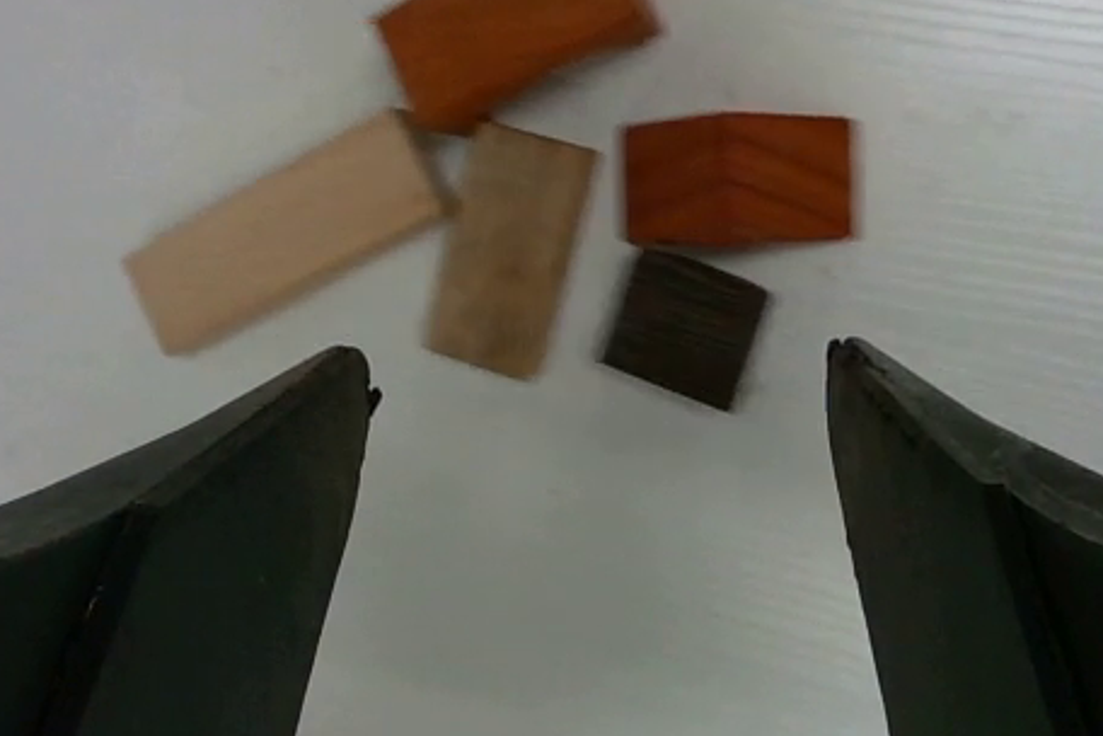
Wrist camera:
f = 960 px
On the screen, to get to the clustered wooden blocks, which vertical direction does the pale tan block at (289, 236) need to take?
up
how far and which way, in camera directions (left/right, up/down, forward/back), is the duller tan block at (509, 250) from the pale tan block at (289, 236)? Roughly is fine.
right: 6 centimetres / down: 0 centimetres / back: 1 centimetre
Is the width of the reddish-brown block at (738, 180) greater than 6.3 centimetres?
no
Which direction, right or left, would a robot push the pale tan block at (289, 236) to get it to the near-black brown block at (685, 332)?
right
